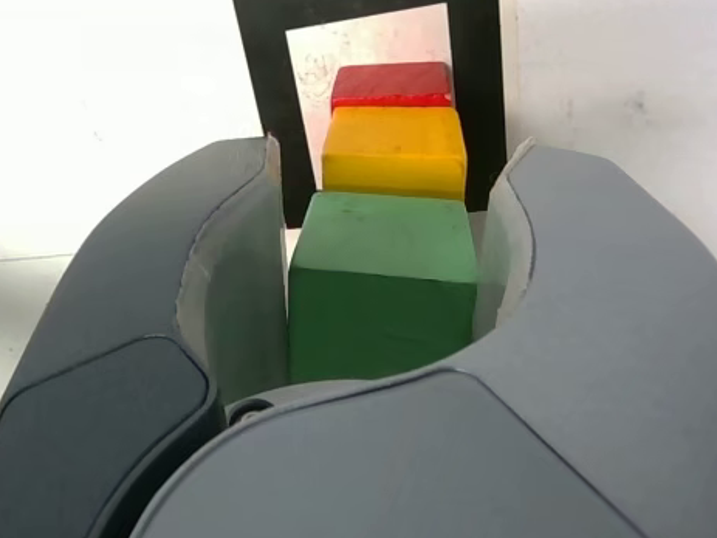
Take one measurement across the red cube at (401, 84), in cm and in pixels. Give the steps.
Physical span ≈ 4.1 cm
Edge pixels: (333, 86), (450, 83)
Span in the image = √((450 - 333)² + (86 - 83)²) = 117 px
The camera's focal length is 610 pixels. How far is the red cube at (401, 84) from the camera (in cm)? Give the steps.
Depth = focal length × physical span / span in the image = 610 × 4.1 / 117 = 21.4 cm
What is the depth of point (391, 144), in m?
0.176
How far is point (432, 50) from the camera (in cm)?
23.1
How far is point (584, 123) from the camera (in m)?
0.233
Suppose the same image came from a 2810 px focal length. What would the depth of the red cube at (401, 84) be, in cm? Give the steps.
Depth = focal length × physical span / span in the image = 2810 × 4.1 / 117 = 98.5 cm
